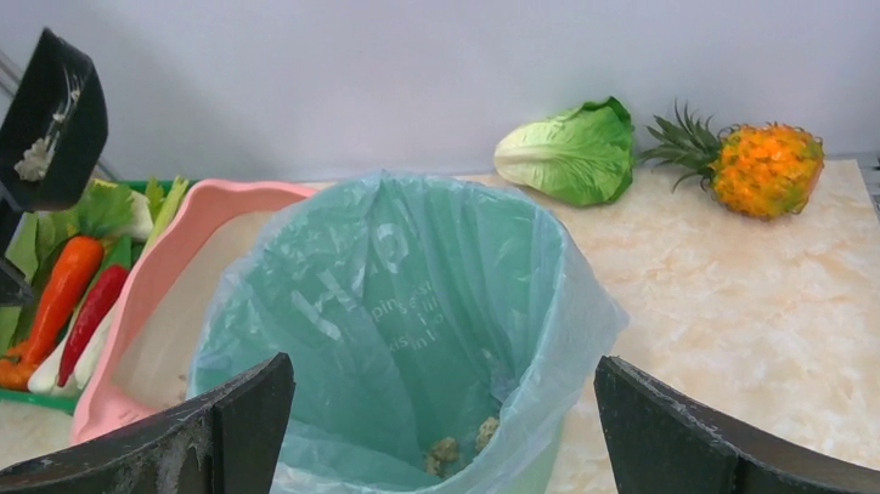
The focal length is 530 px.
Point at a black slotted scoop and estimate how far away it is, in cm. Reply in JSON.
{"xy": [50, 140], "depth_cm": 35.1}
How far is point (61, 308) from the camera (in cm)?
67.0
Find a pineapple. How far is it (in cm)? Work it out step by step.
Location: (755, 164)
Edges: (656, 146), (815, 181)
Size in the image = √((815 - 656)² + (181 - 146)²) = 163 px
Physical size ≈ 17.9 cm
Distance = focal length × physical size / size in the image = 530 × 17.9 / 163 = 58.2 cm
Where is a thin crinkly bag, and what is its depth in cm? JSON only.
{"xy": [412, 279], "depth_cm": 43.0}
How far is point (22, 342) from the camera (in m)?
0.665
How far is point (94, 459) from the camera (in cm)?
7.6
